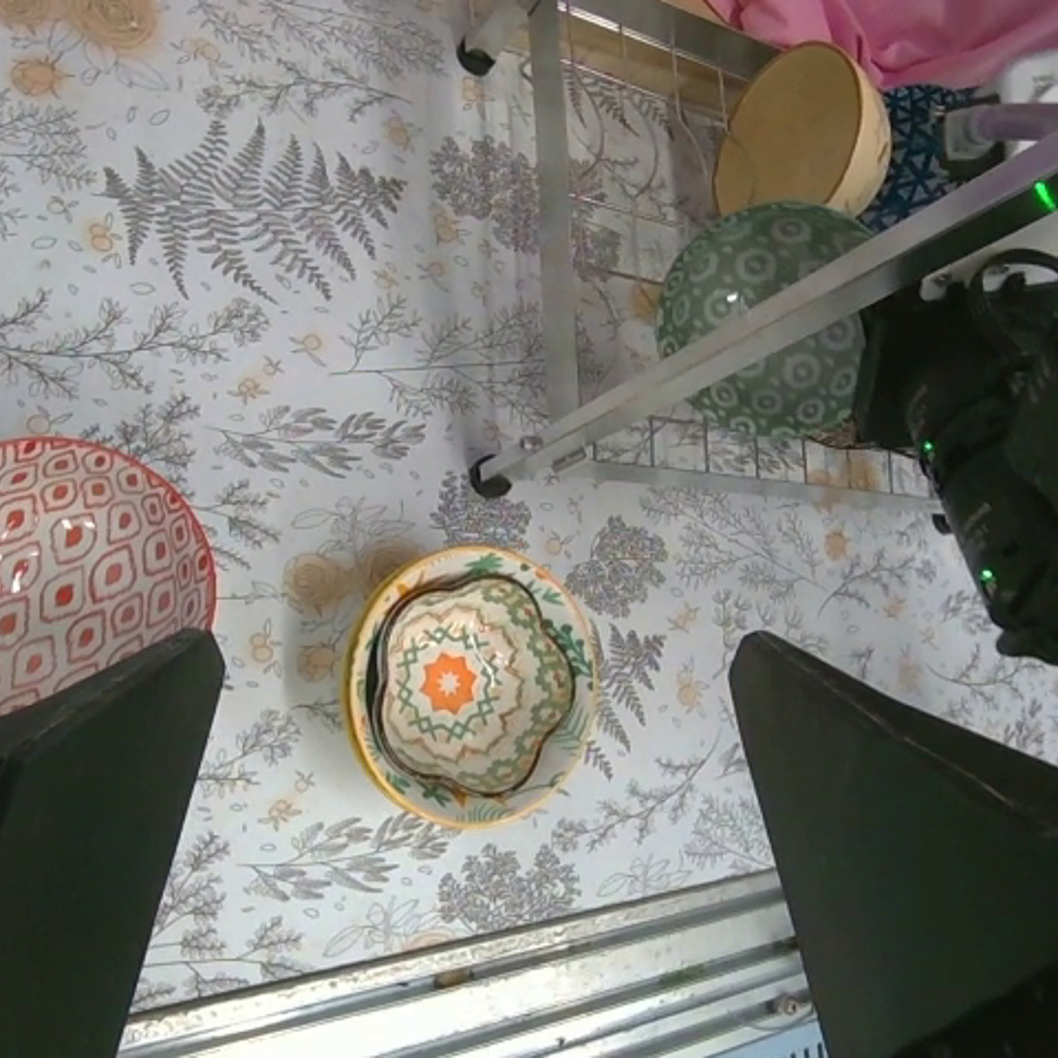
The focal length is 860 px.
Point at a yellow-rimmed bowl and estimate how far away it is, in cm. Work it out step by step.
Location: (448, 805)
Opposite edges: (452, 550), (487, 825)
Apparent size = √((487 - 452)² + (825 - 550)²) = 277 px
Physical size ≈ 12.2 cm
Distance from the camera = focal length · physical size / apparent size = 860 · 12.2 / 277 = 37.9 cm
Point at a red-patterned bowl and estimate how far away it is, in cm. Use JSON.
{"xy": [40, 556], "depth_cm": 35.7}
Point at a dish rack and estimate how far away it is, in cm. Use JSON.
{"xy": [657, 67], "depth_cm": 54.5}
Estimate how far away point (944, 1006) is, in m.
0.08
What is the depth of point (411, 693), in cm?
40.1
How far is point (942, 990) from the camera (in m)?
0.08
